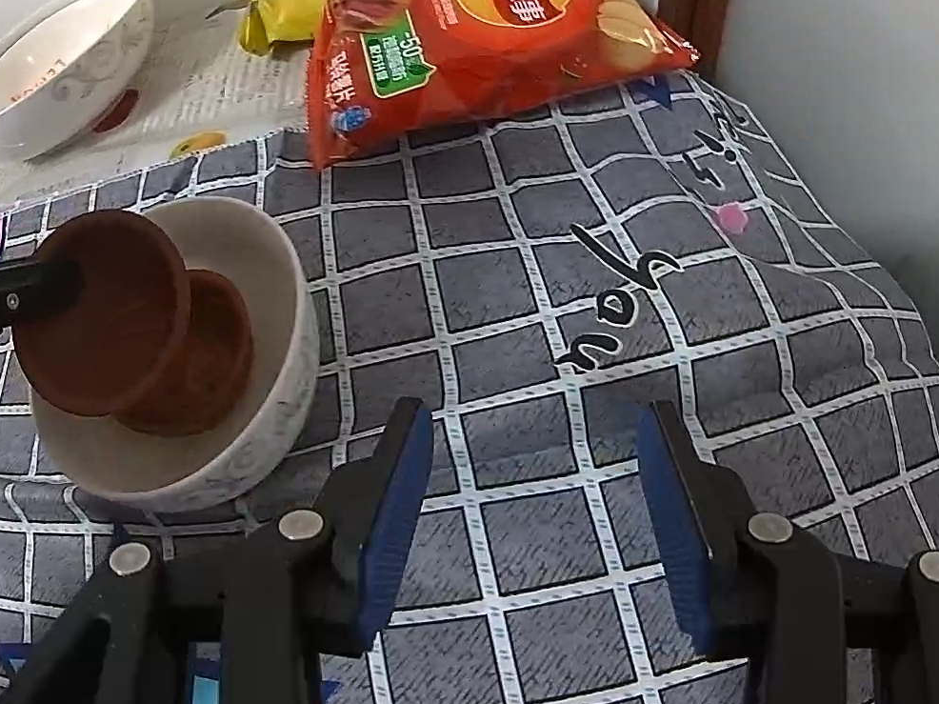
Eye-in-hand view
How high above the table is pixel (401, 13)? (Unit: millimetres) 58 millimeters.
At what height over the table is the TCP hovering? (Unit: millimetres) 78 millimeters.
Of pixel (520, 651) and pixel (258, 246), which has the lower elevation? Pixel (520, 651).
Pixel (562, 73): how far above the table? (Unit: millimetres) 33 millimeters.
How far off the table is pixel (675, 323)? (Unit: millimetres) 19 millimeters.
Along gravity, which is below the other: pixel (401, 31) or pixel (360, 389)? Pixel (360, 389).
